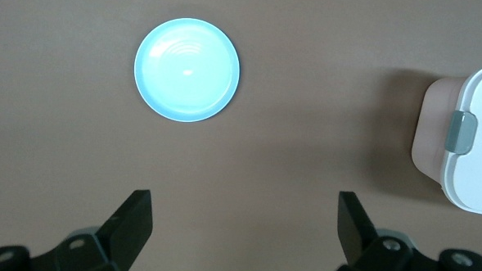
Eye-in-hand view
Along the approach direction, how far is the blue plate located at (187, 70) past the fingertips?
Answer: 41.9 centimetres
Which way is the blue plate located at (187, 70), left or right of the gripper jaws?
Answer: left
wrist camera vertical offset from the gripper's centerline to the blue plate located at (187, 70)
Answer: up by 6.0 centimetres
